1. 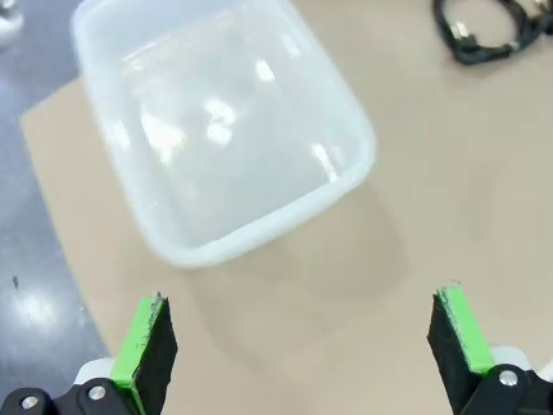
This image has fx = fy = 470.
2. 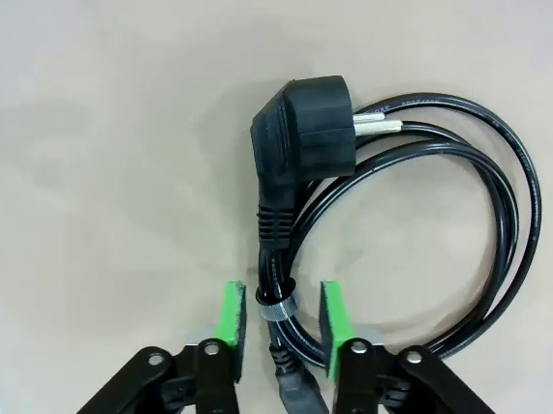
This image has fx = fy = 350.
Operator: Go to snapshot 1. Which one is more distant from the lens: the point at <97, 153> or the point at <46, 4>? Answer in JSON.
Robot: {"estimate": "point at <46, 4>"}
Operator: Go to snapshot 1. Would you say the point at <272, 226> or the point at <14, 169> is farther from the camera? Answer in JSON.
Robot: {"estimate": "point at <14, 169>"}
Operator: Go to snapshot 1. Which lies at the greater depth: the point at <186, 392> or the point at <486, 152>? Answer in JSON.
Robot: {"estimate": "point at <486, 152>"}
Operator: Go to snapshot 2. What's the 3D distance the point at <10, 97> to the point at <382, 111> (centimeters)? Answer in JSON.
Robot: {"estimate_cm": 17.9}
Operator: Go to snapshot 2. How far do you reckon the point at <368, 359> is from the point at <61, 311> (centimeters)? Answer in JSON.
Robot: {"estimate_cm": 17.5}
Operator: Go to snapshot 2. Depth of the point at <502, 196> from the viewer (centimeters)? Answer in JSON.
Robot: {"estimate_cm": 15.6}
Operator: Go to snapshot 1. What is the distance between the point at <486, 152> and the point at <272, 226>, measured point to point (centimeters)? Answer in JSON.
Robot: {"estimate_cm": 29.2}
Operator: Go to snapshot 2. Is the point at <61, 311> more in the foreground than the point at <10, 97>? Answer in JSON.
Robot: {"estimate": false}
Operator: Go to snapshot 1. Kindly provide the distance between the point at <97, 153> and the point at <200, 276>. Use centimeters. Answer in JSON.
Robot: {"estimate_cm": 19.6}
